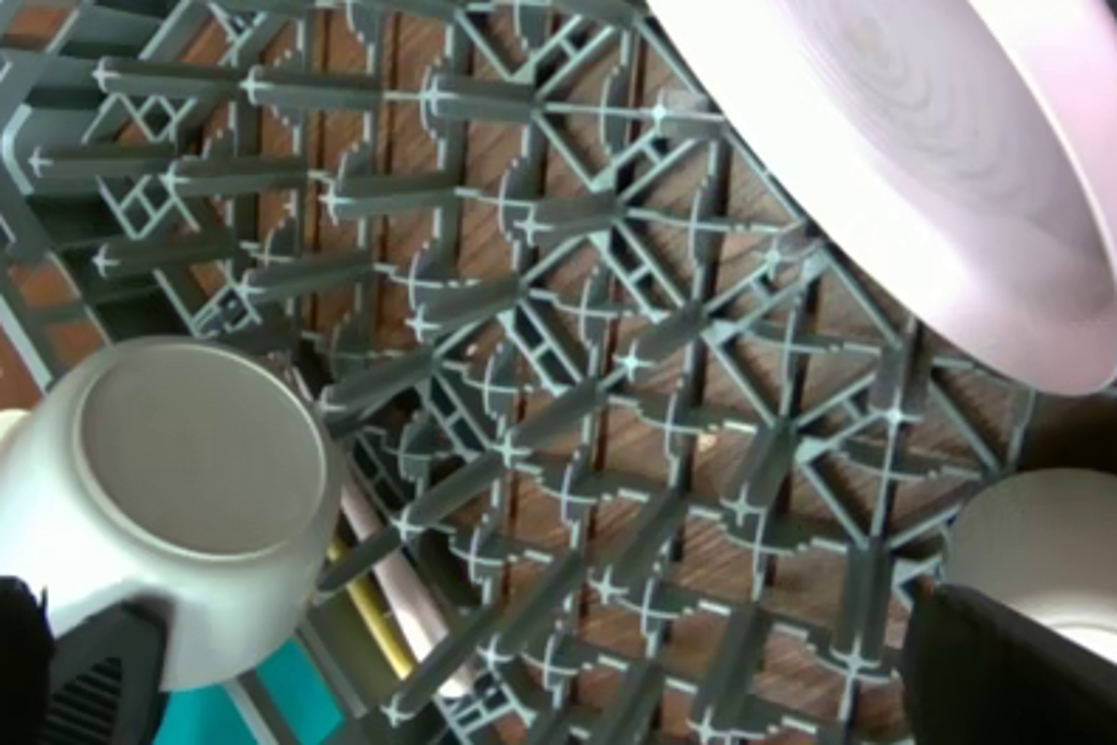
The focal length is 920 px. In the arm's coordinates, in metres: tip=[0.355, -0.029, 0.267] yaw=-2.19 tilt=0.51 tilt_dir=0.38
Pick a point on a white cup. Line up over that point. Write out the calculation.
White cup: at (1073, 582)
Where the gripper would land: (793, 288)
Gap right in the picture ≈ 0.080 m
Gap up in the picture ≈ -0.051 m
Picture right, in the arm's axes = (cos(yaw), sin(yaw)) = (cos(-2.19), sin(-2.19)) = (-0.580, -0.814)
Picture up, in the arm's axes = (-sin(yaw), cos(yaw)) = (0.814, -0.580)
Move = gap right × picture right + gap up × picture up = 0.080 × (-0.580, -0.814) + (-0.051) × (0.814, -0.580) = (-0.088, -0.036) m
Target = tip + move = (0.355, -0.029) + (-0.088, -0.036) = (0.267, -0.065) m
Distance to move = √((-0.088)² + (-0.036)²) = 0.095 m
Lined up before moving (within 0.02 m)? 0.095 ≥ 0.02, so no
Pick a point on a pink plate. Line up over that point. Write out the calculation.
Pink plate: at (864, 46)
Where the gripper would land: (793, 288)
Gap right in the picture ≈ 0.021 m
Gap up in the picture ≈ 0.081 m
Picture right, in the arm's axes = (cos(yaw), sin(yaw)) = (cos(-2.19), sin(-2.19)) = (-0.580, -0.814)
Picture up, in the arm's axes = (-sin(yaw), cos(yaw)) = (0.814, -0.580)
Move = gap right × picture right + gap up × picture up = 0.021 × (-0.580, -0.814) + 0.081 × (0.814, -0.580) = (0.054, -0.064) m
Target = tip + move = (0.355, -0.029) + (0.054, -0.064) = (0.409, -0.093) m
Distance to move = √(0.054² + (-0.064)²) = 0.084 m
Lined up before moving (within 0.02 m)? 0.084 ≥ 0.02, so no
